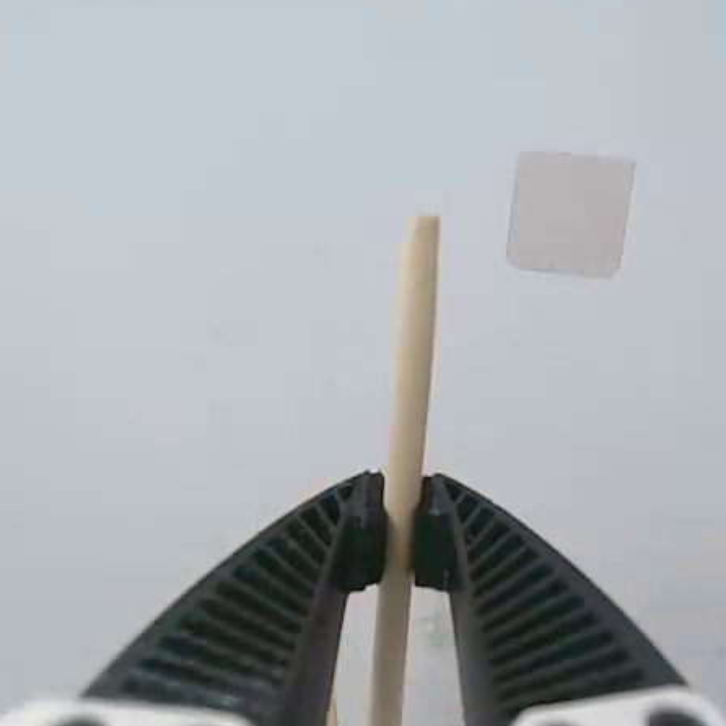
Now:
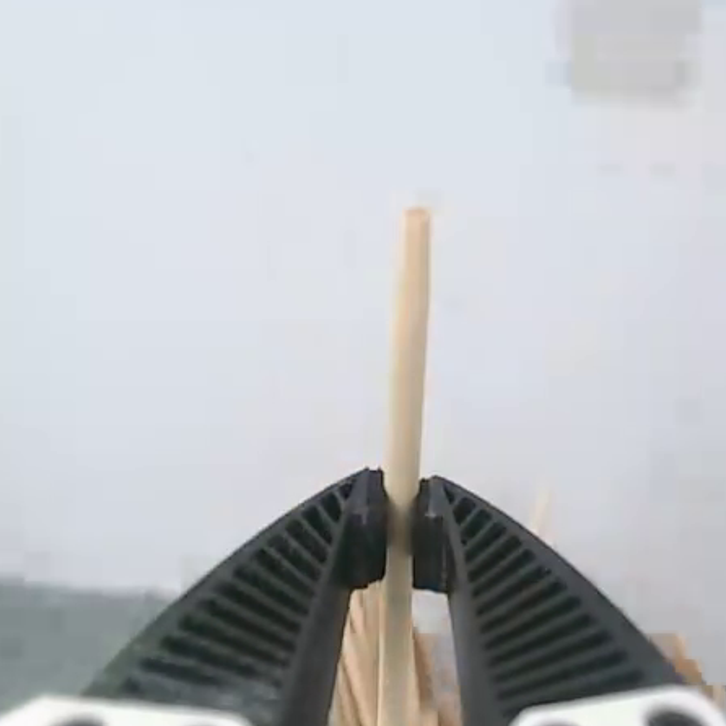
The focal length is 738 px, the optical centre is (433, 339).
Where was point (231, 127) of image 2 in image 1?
[191, 262]
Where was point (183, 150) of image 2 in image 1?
[143, 282]
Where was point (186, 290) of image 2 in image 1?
[137, 415]
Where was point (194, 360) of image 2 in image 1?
[141, 486]
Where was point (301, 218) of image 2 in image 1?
[255, 347]
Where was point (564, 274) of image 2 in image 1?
[503, 400]
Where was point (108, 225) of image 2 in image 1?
[64, 352]
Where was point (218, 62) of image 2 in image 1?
[182, 204]
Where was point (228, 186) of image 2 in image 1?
[185, 316]
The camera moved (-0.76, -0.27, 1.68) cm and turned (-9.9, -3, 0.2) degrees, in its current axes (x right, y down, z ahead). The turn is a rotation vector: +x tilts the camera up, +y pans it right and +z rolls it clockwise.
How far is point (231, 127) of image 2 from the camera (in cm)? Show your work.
Same point in image 1: (191, 262)
Lens distortion: small
With the camera's turn undone = (191, 262) rotated by (9.9, 3, -0.2) degrees = (225, 132)
Parallax in x = 225 − 231 = -6 px, too small to triangulate
Depth ≈ 35.1 cm
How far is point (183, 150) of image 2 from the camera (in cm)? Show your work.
Same point in image 1: (143, 282)
Lens distortion: small
With the camera's turn undone = (143, 282) rotated by (9.9, 3, -0.2) degrees = (179, 154)
Parallax in x = 179 − 183 = -4 px, too small to triangulate
Depth ≈ 36.1 cm
